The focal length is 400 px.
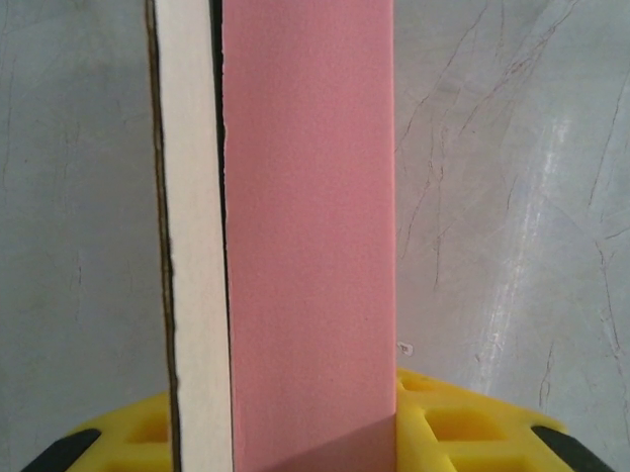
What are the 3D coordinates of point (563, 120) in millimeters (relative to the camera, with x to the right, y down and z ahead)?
(120, -56, 191)

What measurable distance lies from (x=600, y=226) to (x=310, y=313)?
0.624 feet

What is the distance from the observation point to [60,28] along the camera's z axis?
197 millimetres

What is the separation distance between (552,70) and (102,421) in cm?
22.5

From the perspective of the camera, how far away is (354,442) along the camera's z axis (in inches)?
2.53

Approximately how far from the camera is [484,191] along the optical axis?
7.59 inches

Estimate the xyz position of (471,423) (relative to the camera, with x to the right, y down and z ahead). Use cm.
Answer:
(2.8, 3.4, 7.1)

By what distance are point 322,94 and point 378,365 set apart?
4.4cm

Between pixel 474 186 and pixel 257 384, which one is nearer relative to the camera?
pixel 257 384

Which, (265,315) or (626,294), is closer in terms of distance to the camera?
(265,315)

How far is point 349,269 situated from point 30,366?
0.215 metres

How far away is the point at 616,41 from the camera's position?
189 mm

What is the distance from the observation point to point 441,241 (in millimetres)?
194

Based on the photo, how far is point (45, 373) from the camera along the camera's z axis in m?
0.201

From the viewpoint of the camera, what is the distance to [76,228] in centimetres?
19.9

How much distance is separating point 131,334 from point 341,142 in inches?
7.09

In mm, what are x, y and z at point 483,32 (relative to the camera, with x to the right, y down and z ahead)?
(81, -98, 191)

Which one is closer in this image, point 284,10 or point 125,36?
point 284,10

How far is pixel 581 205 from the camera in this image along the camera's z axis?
0.192 meters

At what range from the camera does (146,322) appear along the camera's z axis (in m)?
0.199

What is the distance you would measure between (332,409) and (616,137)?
0.671ft
